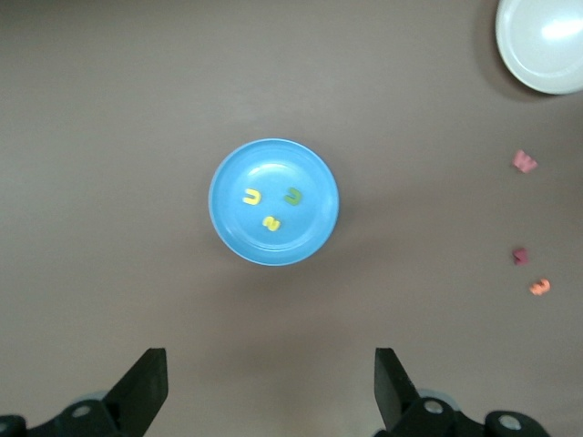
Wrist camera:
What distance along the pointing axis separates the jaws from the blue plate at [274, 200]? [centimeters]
40.3 centimeters
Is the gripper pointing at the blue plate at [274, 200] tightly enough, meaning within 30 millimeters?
no
